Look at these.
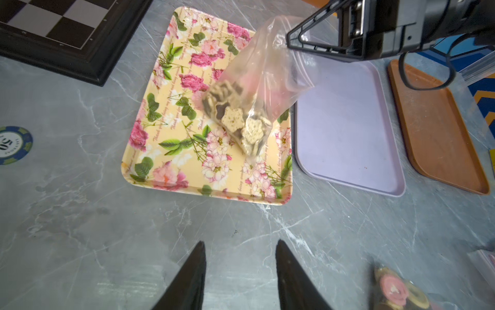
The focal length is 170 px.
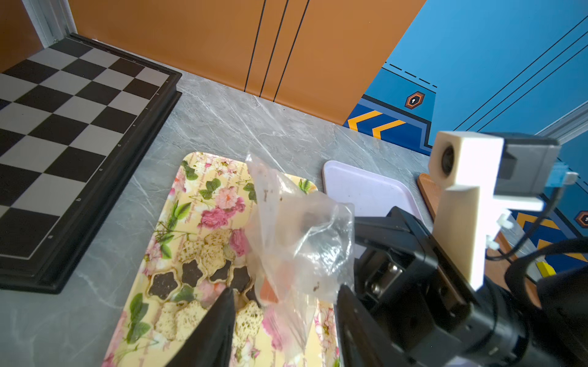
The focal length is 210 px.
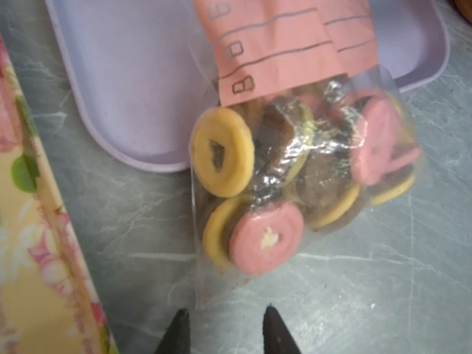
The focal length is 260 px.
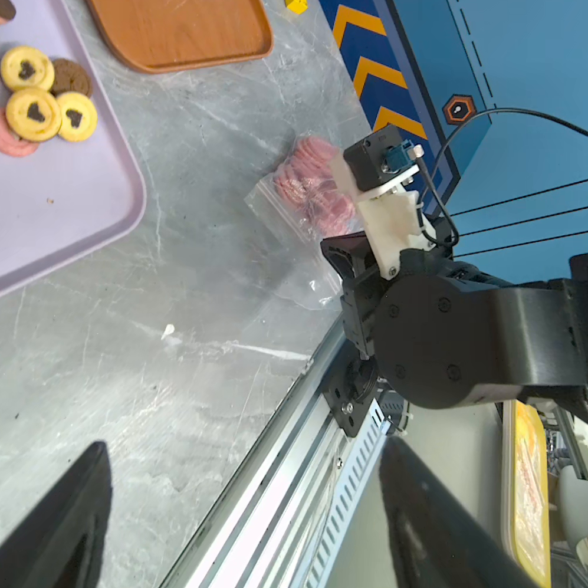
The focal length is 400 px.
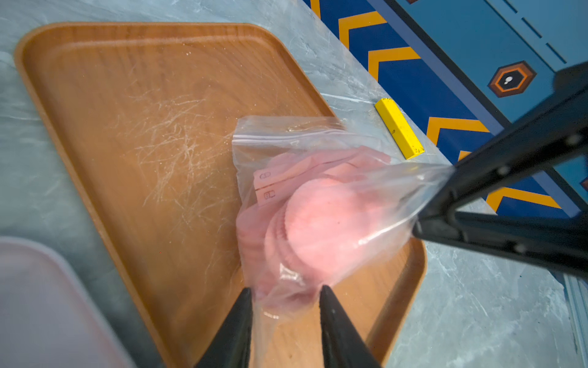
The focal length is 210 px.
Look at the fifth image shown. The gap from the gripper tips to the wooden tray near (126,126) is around 14.9 centimeters.
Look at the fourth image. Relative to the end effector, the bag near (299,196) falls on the right.
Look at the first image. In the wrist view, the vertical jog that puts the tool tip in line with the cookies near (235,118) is 2.3 centimeters up.
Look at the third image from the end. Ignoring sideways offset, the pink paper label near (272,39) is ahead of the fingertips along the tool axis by 3.9 centimeters.
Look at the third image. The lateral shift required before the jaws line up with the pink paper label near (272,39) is 1.5 centimeters right.
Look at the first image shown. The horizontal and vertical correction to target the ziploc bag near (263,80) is 2.6 centimeters right and 6.5 centimeters up.
